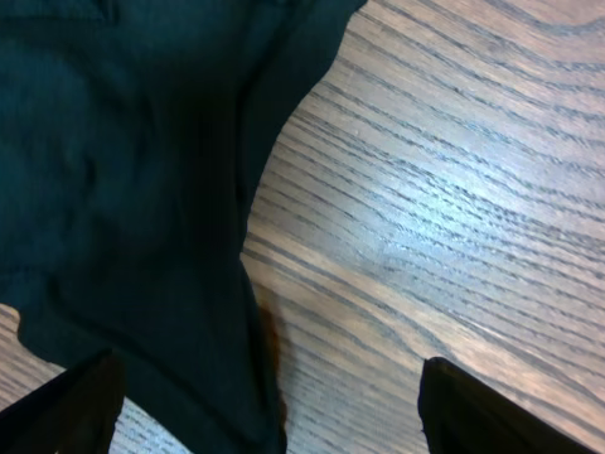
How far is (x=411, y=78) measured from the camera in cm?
13.6

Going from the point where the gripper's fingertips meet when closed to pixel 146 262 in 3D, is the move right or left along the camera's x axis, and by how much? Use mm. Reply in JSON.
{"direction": "left", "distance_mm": 41}

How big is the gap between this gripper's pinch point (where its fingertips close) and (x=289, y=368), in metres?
0.052

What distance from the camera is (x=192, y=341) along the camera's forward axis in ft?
0.424

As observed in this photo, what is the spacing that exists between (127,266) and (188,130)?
0.047 metres

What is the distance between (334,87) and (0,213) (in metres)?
0.115

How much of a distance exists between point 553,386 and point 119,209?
15.7 cm

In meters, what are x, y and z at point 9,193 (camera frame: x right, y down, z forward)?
(-0.092, -0.011, 0.121)

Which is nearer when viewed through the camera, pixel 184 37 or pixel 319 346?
pixel 184 37

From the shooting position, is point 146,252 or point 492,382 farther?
point 492,382

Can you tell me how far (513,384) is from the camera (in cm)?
14.6

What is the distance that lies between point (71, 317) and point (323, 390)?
89 mm

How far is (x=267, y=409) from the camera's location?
0.143 metres

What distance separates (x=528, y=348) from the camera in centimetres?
14.5

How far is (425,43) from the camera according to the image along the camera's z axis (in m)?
0.135

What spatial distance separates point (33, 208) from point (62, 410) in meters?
0.080

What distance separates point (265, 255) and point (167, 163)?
4.5cm

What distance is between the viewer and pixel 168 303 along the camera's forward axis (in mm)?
127

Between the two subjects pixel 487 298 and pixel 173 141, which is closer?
pixel 173 141

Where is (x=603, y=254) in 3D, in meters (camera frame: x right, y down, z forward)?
(0.100, 0.009, 0.142)

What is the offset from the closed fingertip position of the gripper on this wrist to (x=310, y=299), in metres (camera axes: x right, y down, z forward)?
(0.010, -0.009, 0.047)

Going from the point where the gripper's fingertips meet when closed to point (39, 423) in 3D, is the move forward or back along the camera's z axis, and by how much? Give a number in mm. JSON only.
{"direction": "back", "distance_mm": 35}

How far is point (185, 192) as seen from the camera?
123 mm

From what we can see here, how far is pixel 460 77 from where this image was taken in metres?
0.136

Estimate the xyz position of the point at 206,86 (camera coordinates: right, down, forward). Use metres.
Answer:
(-0.029, -0.043, 0.122)
